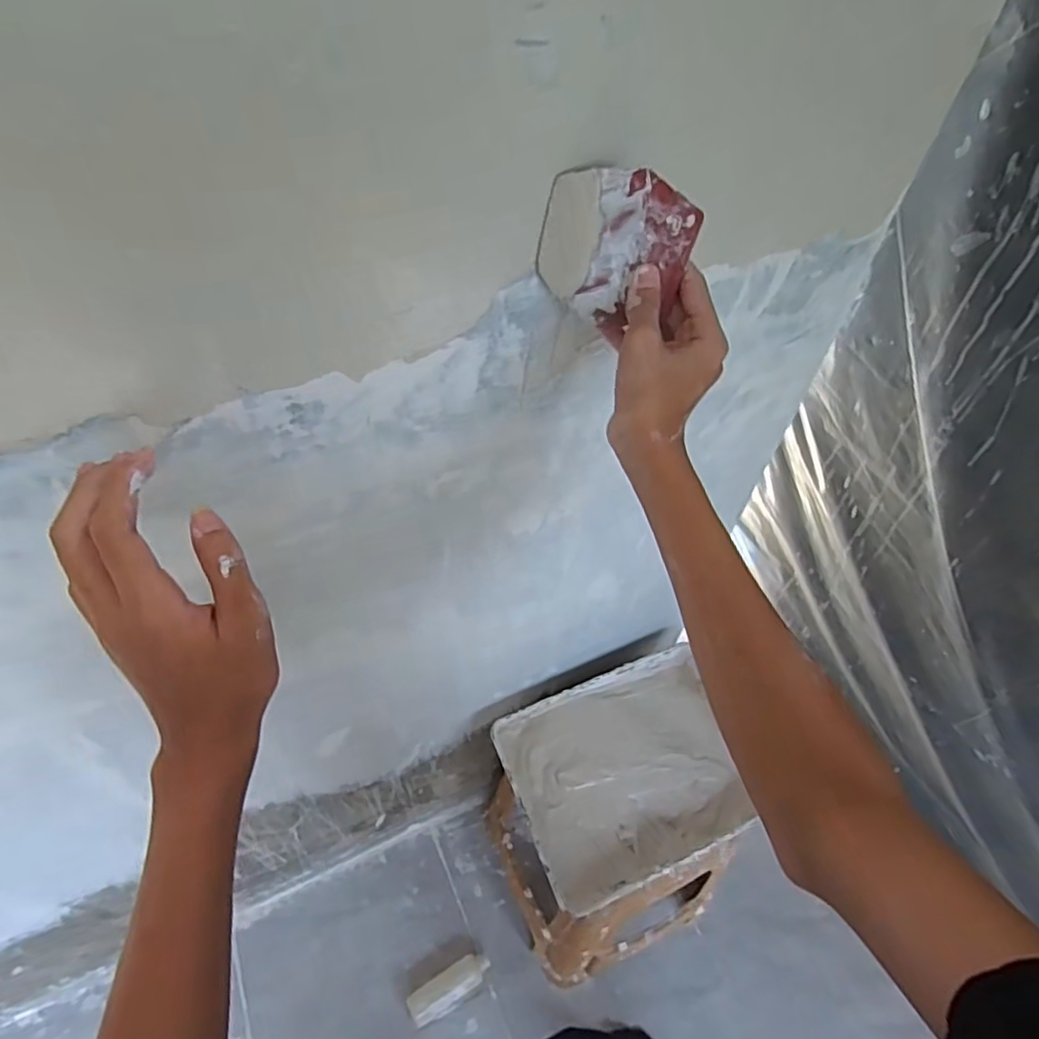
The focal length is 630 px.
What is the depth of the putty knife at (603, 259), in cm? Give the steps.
Edge pixels: (647, 167), (602, 329)
True span across the view ≈ 11.0 cm
Span in the image = √((647 - 602)² + (329 - 167)²) = 168 px
Depth = focal length · true span / span in the image = 630 · 11.0 / 168 = 41.2 cm
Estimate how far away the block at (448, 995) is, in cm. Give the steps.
Edge pixels: (410, 1016), (489, 960)
True span across the view ≈ 17.3 cm
Span in the image = √((489 - 410)² + (1016 - 960)²) = 97 px
Depth = focal length · true span / span in the image = 630 · 17.3 / 97 = 112.4 cm
